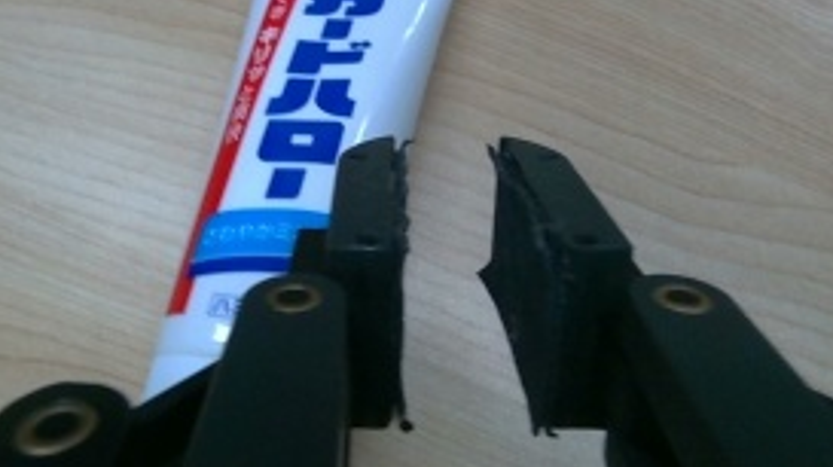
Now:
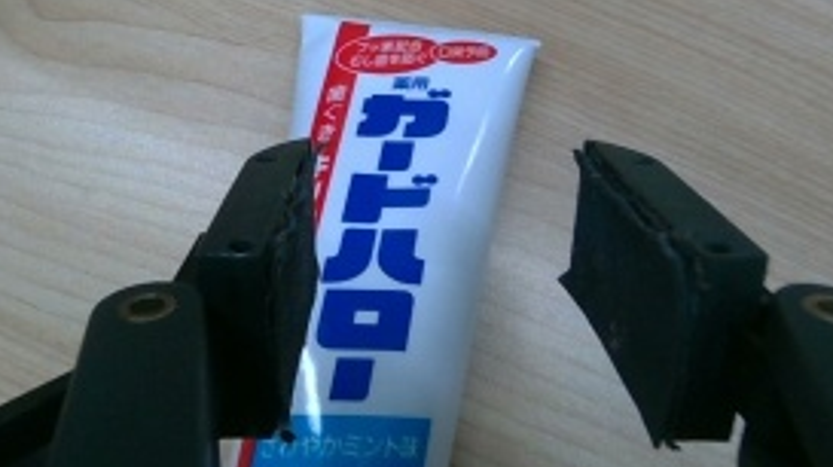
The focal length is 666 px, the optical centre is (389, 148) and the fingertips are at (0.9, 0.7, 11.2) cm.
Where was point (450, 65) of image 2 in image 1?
out of view
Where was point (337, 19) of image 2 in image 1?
out of view
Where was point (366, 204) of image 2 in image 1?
[308, 62]
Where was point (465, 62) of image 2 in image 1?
out of view
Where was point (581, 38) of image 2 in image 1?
out of view
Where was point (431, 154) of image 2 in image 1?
[367, 27]
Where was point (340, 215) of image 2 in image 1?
[285, 68]
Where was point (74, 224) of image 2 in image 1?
[54, 107]
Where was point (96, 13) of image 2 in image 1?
out of view
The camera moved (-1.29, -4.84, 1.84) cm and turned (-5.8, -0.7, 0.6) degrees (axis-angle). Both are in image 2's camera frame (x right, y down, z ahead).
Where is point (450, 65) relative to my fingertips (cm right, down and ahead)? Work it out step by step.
Match in image 1: out of view, so can't triangulate
Depth ≈ 15.8 cm
Right of the camera = (x - centre x) × depth / focal length = (450 - 389) × 15.8 / 666 = 1.4 cm
Down from the camera = (y - centre y) × depth / focal length = (65 - 148) × 15.8 / 666 = -2.0 cm
From the fingertips = (right, down, depth) - fingertips = (1.4, -2.0, 15.8) - (0.9, 0.7, 11.2) = (0.5, -2.7, 4.6) cm
Would the fingertips close on that exact spot? no
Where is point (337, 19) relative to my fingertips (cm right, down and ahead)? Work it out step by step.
Match in image 1: out of view, so can't triangulate
Depth ≈ 16.9 cm
Right of the camera = (x - centre x) × depth / focal length = (337 - 389) × 16.9 / 666 = -1.3 cm
Down from the camera = (y - centre y) × depth / focal length = (19 - 148) × 16.9 / 666 = -3.3 cm
From the fingertips = (right, down, depth) - fingertips = (-1.3, -3.3, 16.9) - (0.9, 0.7, 11.2) = (-2.2, -4.0, 5.7) cm
Would the fingertips close on that exact spot? no
